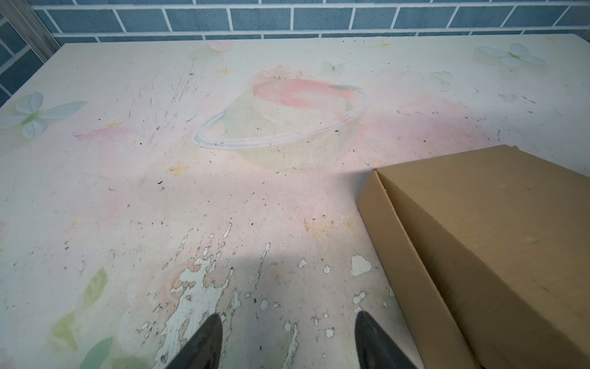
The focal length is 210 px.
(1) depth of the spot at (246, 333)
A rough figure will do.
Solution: About 170 millimeters.
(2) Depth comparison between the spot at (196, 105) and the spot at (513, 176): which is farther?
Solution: The spot at (196, 105).
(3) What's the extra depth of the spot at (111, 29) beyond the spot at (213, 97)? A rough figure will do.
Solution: About 91 millimeters.
